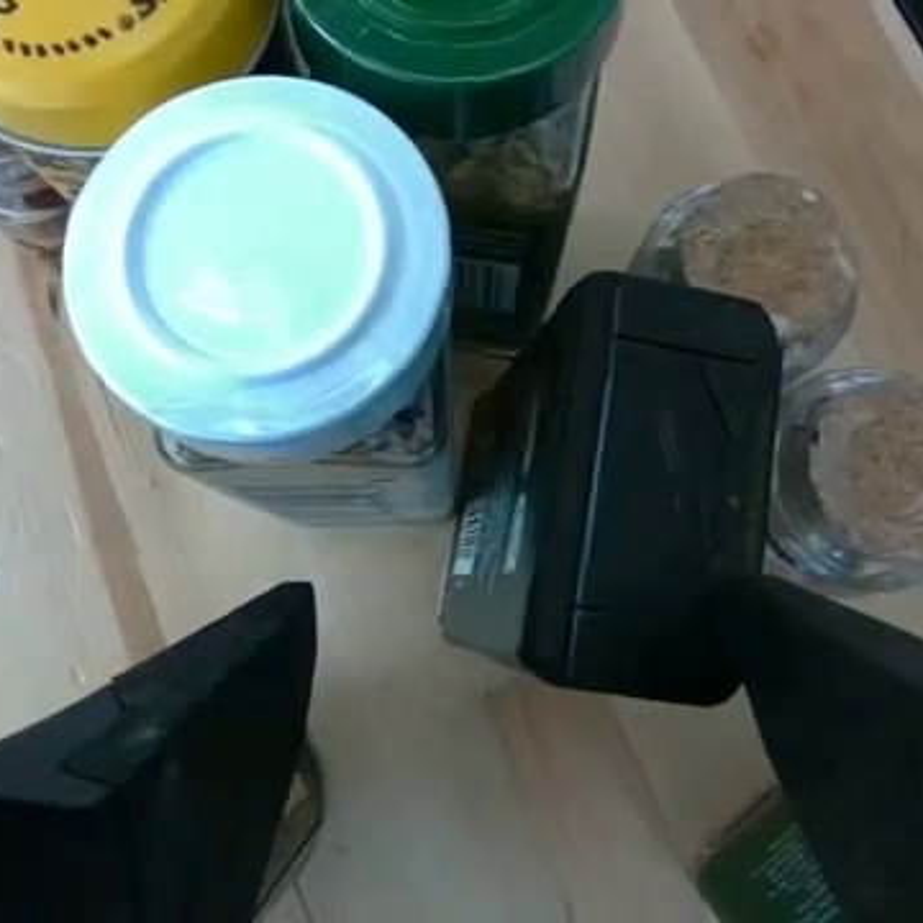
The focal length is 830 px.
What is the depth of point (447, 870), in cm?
18.4
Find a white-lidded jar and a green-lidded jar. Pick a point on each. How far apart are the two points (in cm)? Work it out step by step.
White-lidded jar: at (260, 226), depth ≈ 9.3 cm
Green-lidded jar: at (475, 67), depth ≈ 9.9 cm
Gap across the image ≈ 3.2 cm
Depth gap = 9.9 - 9.3 = 0.6 cm
Distance = √(gap across the image² + depth gap²) = √(3.2² + 0.6²) = 3.3 cm
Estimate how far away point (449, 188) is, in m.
0.12
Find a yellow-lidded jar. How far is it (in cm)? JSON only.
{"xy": [60, 67], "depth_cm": 9.8}
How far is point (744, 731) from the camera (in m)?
0.19
